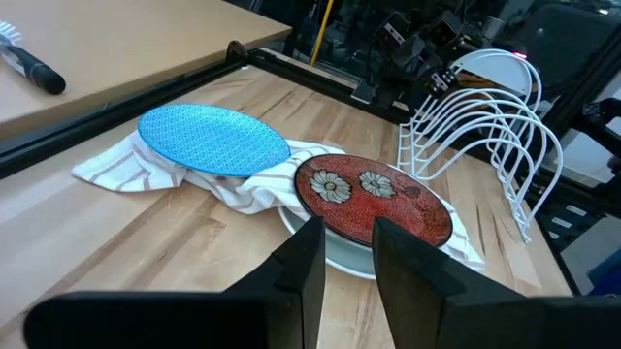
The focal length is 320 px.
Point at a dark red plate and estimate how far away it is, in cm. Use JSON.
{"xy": [352, 189], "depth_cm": 42.0}
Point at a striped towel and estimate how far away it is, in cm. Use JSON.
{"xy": [128, 169], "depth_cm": 39.4}
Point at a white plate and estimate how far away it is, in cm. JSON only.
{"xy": [347, 255], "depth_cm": 38.2}
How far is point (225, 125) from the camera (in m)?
0.495
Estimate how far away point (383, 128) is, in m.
0.754
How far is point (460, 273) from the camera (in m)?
0.065
